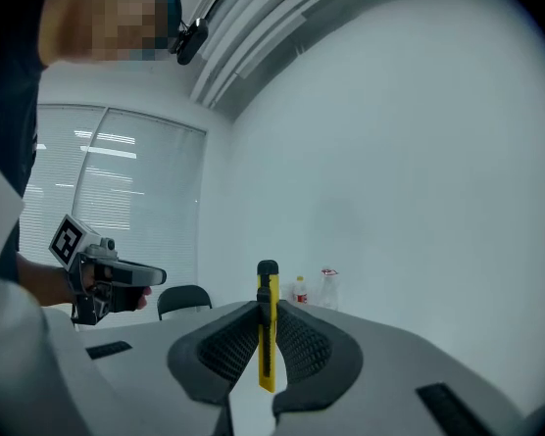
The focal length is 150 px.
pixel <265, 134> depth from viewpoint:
108 centimeters
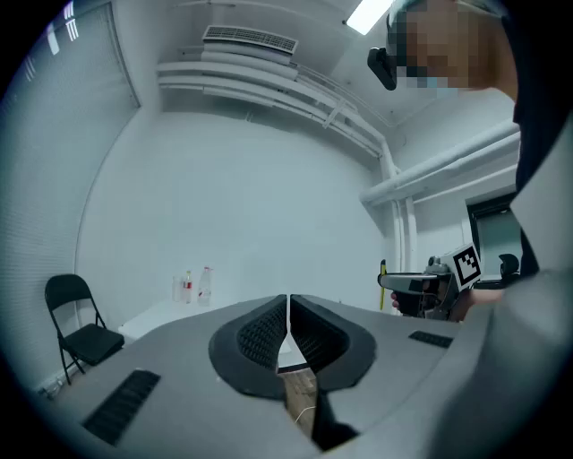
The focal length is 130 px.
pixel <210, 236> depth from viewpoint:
99 centimeters
